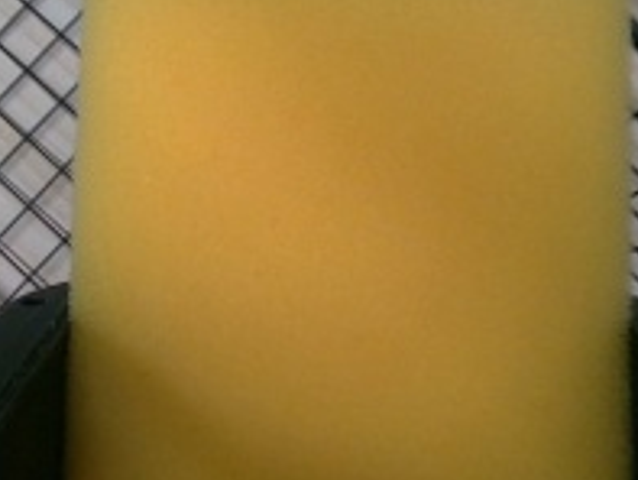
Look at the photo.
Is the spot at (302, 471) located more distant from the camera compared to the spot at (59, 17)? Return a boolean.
false

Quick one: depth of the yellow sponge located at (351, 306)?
It's roughly 3.2 inches from the lens.

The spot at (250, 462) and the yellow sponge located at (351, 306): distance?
I'd say 0.8 inches.

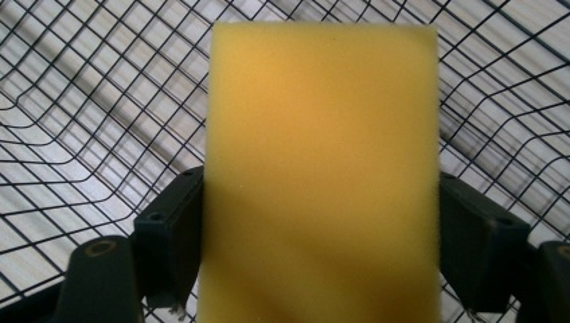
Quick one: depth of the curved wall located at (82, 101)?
It's roughly 5.6 inches from the lens.

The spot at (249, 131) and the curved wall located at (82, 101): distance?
I'd say 4.3 inches.

